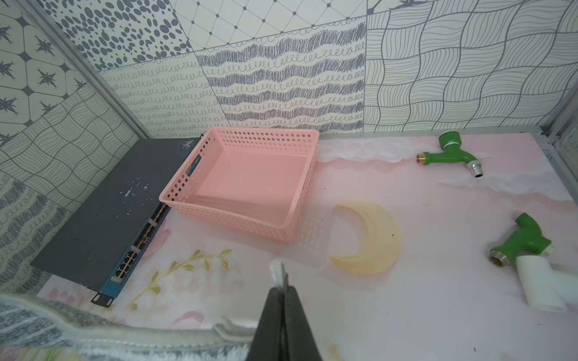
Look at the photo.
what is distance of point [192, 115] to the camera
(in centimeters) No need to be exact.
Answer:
It's about 72 centimeters away.
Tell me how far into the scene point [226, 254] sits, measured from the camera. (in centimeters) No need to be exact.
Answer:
48 centimeters, roughly.
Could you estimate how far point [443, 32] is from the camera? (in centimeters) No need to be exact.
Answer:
Estimated at 43 centimeters.
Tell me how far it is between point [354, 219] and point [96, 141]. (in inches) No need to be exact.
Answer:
About 33 inches.
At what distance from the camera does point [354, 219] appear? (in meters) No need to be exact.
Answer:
I'd estimate 0.47 meters.
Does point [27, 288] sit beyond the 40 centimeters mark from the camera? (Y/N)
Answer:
Y
